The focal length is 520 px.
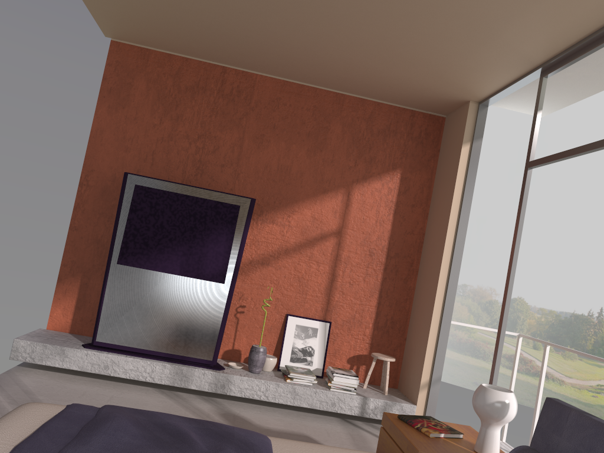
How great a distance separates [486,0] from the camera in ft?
10.6

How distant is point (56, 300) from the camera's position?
16.4 feet

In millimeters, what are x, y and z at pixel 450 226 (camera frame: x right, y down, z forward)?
(1389, 3, 4880)

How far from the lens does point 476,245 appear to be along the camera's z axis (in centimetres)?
2137

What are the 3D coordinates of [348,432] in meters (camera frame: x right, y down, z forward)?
(0.40, 1.77, 4.50)

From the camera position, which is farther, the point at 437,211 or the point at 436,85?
the point at 437,211

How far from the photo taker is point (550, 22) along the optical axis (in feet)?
11.0

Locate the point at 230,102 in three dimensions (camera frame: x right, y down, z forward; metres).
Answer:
(-0.72, -1.24, 5.26)

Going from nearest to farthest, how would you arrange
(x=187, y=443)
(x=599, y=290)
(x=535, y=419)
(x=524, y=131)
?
(x=187, y=443) < (x=535, y=419) < (x=599, y=290) < (x=524, y=131)

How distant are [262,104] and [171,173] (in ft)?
3.76

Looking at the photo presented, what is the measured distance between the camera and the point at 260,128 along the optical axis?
529 centimetres

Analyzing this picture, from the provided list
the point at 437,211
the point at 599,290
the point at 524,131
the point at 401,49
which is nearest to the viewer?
the point at 401,49

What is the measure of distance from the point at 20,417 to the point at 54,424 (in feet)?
0.53

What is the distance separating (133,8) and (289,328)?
3.22 metres

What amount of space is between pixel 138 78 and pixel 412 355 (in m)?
3.83

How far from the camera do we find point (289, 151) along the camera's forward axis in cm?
531

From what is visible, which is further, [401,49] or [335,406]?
[335,406]

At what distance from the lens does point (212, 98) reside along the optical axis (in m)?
5.25

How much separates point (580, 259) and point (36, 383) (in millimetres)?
19547

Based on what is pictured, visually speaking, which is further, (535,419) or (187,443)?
(535,419)

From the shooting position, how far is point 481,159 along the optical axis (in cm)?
2182

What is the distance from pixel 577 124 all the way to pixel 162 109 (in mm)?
19302

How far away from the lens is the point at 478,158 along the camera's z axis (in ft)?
16.1
